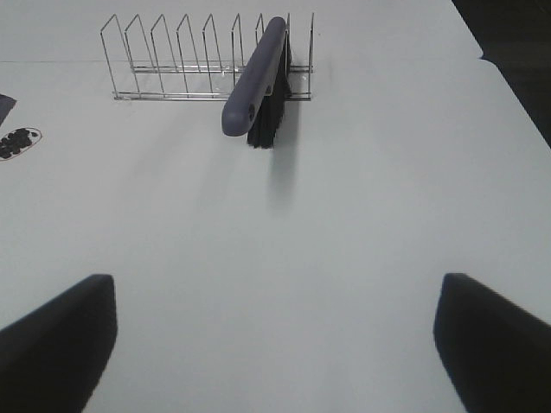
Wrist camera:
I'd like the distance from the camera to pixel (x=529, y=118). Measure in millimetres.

605 mm

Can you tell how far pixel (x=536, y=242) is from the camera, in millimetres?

458 mm

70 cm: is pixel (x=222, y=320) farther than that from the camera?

no

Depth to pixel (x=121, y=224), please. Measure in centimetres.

49.0 cm

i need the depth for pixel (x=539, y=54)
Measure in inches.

90.8 in

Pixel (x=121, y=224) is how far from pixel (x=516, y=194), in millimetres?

454 mm

